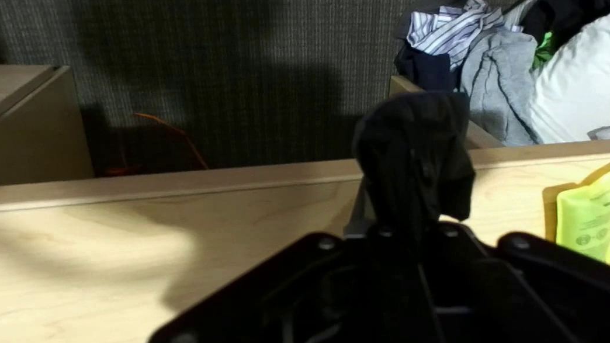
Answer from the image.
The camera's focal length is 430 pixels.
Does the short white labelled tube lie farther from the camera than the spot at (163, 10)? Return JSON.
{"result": null}

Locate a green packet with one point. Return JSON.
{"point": [592, 219]}

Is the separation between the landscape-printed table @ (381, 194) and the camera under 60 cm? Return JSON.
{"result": null}

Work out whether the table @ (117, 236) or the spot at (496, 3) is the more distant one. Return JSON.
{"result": "spot at (496, 3)"}

